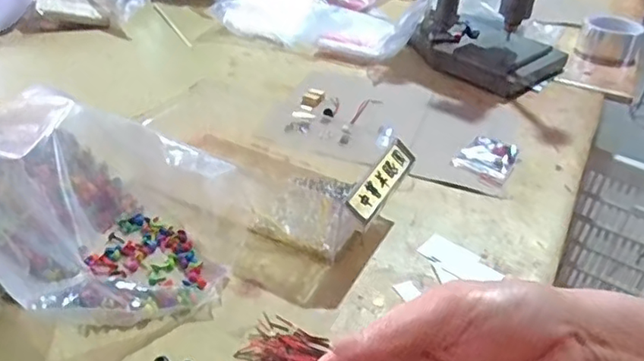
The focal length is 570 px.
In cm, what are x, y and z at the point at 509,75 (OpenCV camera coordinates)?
(25.7, -14.4, 77.6)

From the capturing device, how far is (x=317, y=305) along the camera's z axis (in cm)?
44.2

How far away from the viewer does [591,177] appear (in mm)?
908

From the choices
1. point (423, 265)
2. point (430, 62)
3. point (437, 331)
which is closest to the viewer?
point (437, 331)

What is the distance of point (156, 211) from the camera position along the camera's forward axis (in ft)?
1.666

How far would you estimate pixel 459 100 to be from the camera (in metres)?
0.747

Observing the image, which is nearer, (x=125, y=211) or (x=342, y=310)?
(x=342, y=310)

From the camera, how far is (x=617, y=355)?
257 millimetres

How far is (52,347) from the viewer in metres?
0.394

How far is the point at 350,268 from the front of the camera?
18.82 inches

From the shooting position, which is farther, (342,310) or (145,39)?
(145,39)

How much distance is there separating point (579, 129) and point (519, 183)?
176 millimetres

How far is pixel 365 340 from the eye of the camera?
254 millimetres

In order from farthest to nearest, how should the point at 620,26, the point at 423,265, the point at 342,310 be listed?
1. the point at 620,26
2. the point at 423,265
3. the point at 342,310

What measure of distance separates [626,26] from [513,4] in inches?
11.37

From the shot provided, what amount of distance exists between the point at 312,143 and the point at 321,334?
268mm

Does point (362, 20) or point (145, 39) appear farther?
point (362, 20)

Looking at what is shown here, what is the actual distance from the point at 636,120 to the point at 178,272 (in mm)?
2546

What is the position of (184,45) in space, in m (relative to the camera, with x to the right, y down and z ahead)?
(-0.205, -0.201, 0.848)

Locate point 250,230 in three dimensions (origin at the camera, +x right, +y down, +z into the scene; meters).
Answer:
(-0.063, 0.044, 0.500)

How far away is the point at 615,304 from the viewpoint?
0.886ft

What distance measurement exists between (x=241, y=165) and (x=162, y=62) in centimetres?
29.0

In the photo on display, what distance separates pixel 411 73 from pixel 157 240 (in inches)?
18.87
